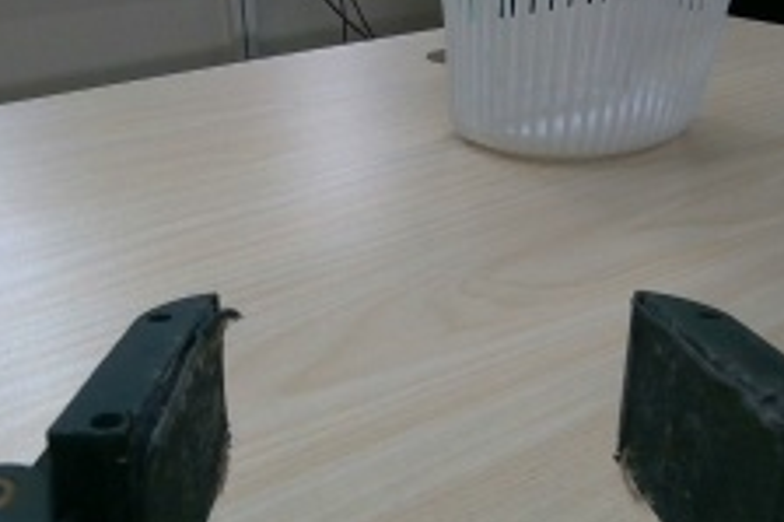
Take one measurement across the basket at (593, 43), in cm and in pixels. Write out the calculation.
Actual size ~ 12.4 cm
Opposite edges: (445, 7), (714, 51)
Size in the image = sqrt((714 - 445)**2 + (51 - 7)**2) = 273 px
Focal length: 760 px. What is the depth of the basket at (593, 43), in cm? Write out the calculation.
Distance = focal length * actual size / size in the image = 760 * 12.4 / 273 = 34.5 cm
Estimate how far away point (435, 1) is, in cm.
193.4
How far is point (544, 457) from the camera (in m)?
0.187
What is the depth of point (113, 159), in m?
0.370
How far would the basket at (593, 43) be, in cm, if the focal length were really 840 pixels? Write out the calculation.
Distance = focal length * actual size / size in the image = 840 * 12.4 / 273 = 38.2 cm
